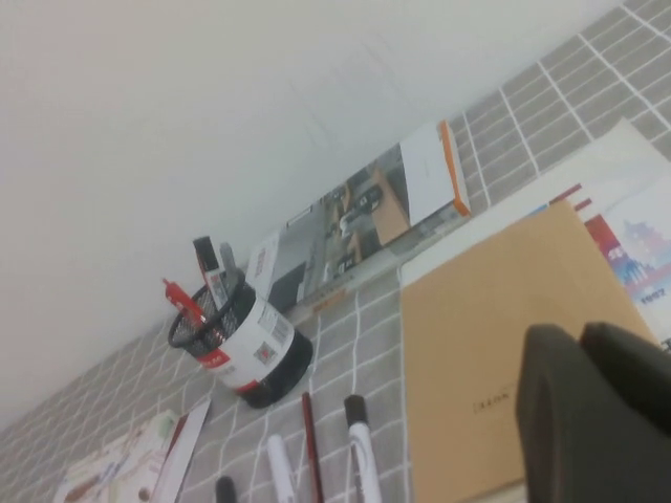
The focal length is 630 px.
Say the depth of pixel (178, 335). 0.562 metres
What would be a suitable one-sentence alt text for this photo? A tilted view of a gray striped surface with a brown notebook, a cup of pens, loose pens and printed papers or books.
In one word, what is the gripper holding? Nothing
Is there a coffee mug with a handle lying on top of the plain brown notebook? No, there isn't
